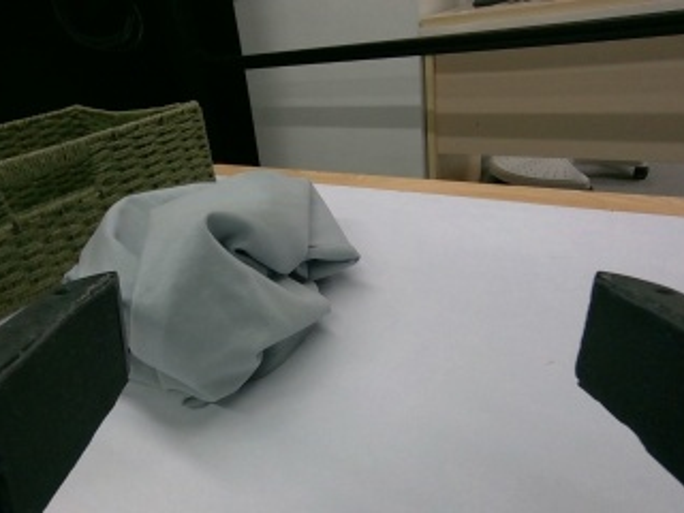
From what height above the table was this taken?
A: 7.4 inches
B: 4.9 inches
A: 7.4 inches

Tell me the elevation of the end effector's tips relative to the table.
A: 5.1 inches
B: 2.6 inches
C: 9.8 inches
A: 5.1 inches

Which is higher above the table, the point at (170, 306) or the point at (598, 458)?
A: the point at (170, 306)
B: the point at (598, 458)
A: the point at (170, 306)

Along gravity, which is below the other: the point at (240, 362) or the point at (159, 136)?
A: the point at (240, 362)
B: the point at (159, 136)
A: the point at (240, 362)

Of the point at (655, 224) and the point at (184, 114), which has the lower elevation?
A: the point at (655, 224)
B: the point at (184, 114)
A: the point at (655, 224)

